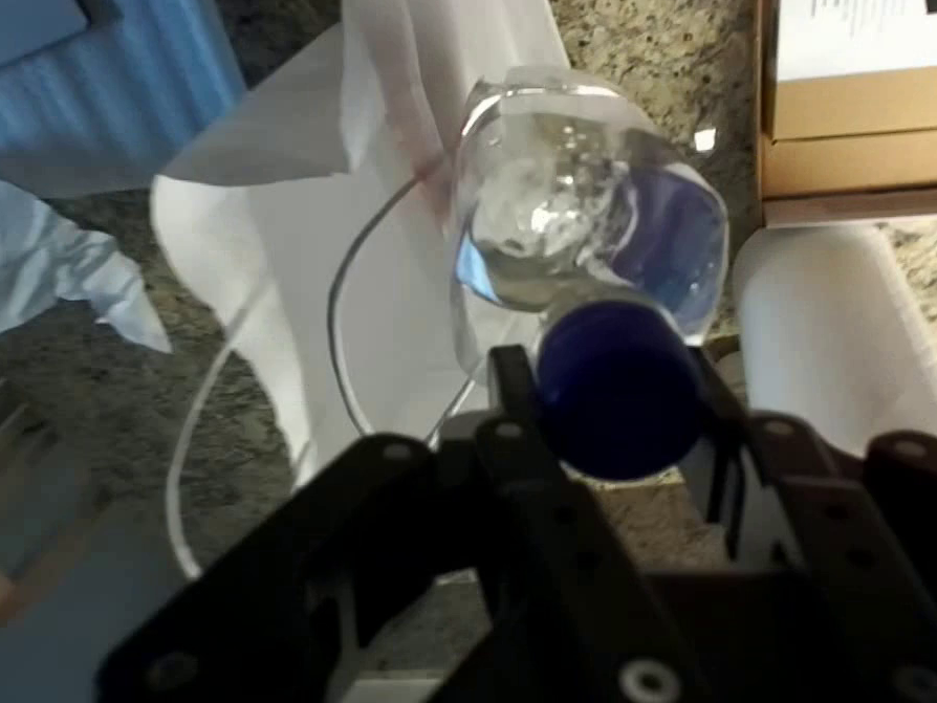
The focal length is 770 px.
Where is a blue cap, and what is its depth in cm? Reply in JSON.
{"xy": [618, 390], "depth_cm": 13.9}
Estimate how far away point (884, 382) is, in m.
0.473
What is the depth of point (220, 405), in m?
0.764
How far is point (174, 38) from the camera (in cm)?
51.2
